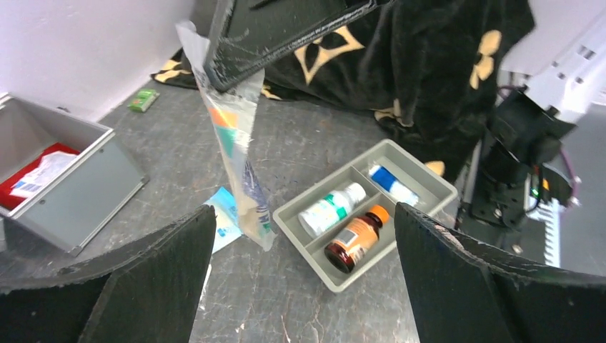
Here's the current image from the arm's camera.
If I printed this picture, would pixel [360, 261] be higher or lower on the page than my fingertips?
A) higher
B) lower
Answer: B
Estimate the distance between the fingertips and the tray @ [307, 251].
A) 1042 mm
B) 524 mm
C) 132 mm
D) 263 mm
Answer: D
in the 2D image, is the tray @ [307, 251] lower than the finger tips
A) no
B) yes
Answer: B
